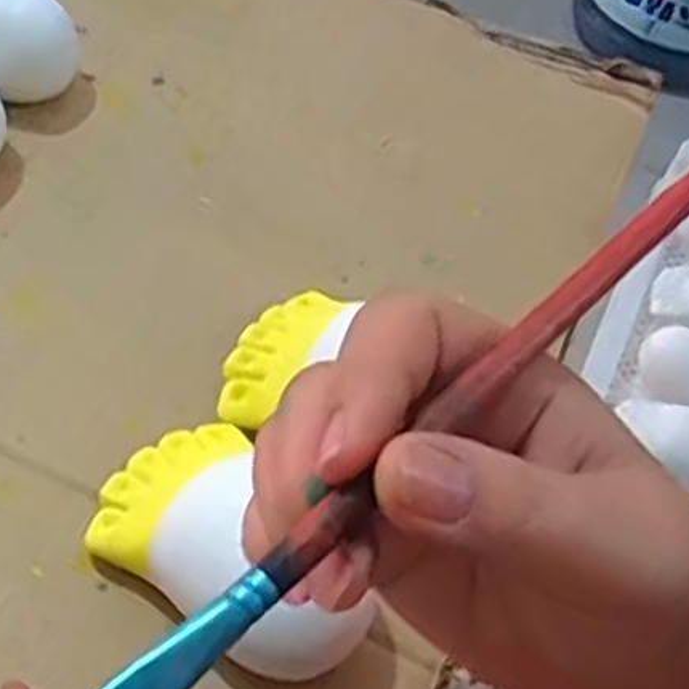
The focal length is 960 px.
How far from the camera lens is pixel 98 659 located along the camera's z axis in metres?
0.365

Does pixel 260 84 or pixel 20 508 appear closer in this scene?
pixel 20 508

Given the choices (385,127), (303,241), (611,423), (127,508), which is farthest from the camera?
(385,127)

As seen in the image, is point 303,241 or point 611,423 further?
point 303,241

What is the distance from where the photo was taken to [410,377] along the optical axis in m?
0.182

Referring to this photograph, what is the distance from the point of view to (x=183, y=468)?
1.321ft

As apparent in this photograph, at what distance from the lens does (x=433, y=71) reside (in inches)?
24.38

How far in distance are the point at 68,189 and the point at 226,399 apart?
17.5 cm

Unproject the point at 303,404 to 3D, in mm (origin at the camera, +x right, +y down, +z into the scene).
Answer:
(-8, 12, 191)

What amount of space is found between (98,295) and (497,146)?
26.2 centimetres

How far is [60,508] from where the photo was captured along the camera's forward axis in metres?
0.403

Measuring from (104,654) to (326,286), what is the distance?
0.229 meters

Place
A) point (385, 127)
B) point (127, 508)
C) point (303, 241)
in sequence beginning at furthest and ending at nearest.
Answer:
point (385, 127) > point (303, 241) > point (127, 508)

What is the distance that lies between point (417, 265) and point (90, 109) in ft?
0.700

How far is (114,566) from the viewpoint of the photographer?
0.384m

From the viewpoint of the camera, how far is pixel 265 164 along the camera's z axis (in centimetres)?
55.7

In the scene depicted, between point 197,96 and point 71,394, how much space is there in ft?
0.758

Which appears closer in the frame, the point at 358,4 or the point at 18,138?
the point at 18,138

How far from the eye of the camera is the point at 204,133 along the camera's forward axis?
56.6 centimetres

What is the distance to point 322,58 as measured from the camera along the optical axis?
61.1cm

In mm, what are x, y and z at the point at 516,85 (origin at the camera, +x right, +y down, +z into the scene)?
(107, -164, 637)

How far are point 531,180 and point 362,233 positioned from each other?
0.119 metres

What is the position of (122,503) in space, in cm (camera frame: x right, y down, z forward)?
(-9.3, 6.7, 39.2)
